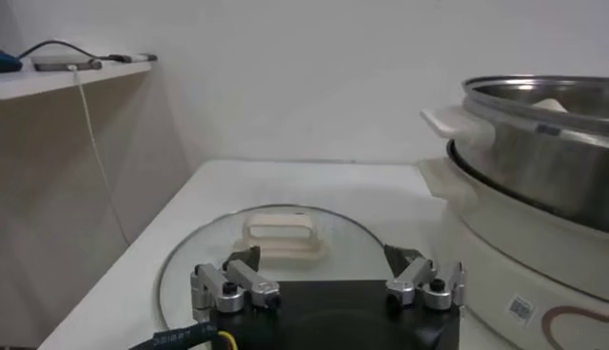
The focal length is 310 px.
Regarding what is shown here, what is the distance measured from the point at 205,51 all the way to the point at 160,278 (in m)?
0.446

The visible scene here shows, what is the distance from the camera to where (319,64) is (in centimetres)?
61.7

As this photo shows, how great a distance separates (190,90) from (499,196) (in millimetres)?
597

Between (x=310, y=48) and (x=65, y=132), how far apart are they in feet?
1.911

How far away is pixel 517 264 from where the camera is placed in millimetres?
265

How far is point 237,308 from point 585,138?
241mm

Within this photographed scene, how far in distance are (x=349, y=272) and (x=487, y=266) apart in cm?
15.0

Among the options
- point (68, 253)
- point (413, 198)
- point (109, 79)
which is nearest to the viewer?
point (413, 198)

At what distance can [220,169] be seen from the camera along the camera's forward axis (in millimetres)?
660

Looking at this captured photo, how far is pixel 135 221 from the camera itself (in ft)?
2.612

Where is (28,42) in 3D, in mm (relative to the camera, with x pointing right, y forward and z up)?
(-563, 634, 280)

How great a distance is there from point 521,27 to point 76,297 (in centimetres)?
129.1

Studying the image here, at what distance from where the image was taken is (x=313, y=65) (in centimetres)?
61.8

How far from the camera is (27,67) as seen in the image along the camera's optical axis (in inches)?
17.55

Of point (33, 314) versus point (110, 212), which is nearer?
point (110, 212)

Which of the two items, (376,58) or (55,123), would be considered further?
(55,123)

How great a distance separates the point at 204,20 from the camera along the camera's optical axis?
598 mm

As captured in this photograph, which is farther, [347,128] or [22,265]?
[22,265]

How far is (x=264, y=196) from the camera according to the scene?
559 millimetres

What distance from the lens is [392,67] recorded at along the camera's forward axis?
611 mm

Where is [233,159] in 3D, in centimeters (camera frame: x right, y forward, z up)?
(-16.1, 71.0, 4.7)

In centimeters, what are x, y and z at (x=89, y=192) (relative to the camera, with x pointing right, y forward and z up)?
(-53.0, 76.8, -3.1)

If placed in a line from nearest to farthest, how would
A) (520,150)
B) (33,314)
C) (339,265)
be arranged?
(520,150), (339,265), (33,314)
